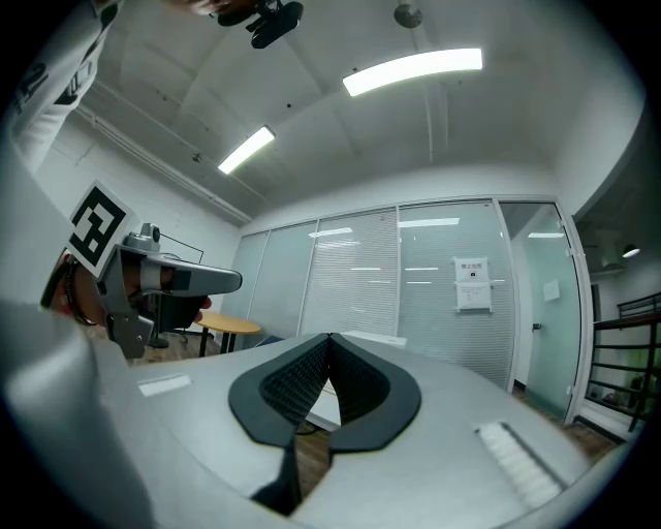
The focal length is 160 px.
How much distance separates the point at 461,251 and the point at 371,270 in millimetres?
888

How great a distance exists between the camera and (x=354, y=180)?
2151 mm

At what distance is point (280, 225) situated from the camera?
2.609 metres

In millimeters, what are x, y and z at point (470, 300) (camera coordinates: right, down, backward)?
(1155, 345, -1015)

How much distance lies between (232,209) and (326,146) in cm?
221.0

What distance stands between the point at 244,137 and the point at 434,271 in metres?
3.486

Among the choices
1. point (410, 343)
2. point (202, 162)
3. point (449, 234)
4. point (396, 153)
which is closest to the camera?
point (410, 343)

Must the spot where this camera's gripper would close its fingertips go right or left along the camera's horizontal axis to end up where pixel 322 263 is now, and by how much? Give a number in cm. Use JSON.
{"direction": "left", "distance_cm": 9.7}

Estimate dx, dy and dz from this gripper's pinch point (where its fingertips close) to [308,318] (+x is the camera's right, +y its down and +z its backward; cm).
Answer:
(-25.7, 63.9, -160.6)

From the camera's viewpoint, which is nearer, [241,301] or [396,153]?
[396,153]

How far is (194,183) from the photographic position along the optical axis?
2.075 m

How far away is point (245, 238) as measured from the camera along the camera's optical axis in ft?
10.413

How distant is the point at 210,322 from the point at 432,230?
102.64 inches

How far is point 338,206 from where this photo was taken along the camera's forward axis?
2121mm

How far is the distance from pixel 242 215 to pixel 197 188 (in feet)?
3.523

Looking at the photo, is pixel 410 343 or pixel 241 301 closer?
pixel 410 343

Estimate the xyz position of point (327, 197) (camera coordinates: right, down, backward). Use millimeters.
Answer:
(-51, -933, -2290)

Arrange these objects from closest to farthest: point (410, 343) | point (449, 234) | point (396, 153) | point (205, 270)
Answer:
1. point (205, 270)
2. point (410, 343)
3. point (449, 234)
4. point (396, 153)

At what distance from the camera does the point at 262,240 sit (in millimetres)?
2755

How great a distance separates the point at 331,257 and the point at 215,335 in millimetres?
2898

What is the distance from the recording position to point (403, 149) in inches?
75.08

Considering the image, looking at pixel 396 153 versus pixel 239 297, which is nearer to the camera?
pixel 396 153

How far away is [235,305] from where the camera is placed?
2.471 metres

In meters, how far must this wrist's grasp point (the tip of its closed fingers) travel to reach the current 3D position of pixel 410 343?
1.418

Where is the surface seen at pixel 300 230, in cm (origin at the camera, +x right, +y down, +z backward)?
(-47.7, -42.5, -232.8)

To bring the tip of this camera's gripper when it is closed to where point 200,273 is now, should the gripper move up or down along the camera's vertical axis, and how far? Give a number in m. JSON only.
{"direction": "up", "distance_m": 0.039}

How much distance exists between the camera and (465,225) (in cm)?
122.4
